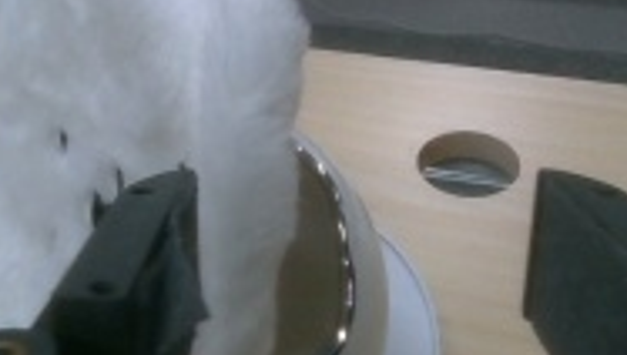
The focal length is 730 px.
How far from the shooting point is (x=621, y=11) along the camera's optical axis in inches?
64.43

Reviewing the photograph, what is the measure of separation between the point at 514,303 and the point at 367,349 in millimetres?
124

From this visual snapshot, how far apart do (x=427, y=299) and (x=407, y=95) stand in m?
0.15

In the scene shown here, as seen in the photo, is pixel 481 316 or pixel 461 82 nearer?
pixel 481 316

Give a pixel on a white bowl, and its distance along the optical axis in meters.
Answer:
(326,326), 0.185 meters

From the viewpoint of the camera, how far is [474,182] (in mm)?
368

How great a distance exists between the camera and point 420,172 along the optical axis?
0.37 meters

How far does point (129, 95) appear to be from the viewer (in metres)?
0.15

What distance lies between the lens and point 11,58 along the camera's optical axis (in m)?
0.19

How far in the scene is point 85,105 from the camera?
16.6 centimetres

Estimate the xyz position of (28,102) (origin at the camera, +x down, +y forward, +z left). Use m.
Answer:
(-0.019, 0.183, 0.072)

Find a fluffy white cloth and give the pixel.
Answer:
(125, 88)

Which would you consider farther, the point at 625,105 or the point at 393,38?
the point at 393,38

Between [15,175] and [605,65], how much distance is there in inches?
58.41

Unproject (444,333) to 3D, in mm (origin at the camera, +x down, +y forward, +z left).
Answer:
(62, 290, -52)

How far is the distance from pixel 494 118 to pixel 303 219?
0.703 ft

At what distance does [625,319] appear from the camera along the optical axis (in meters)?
0.08

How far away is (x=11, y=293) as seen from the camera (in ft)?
0.63

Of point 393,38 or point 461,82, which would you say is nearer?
point 461,82
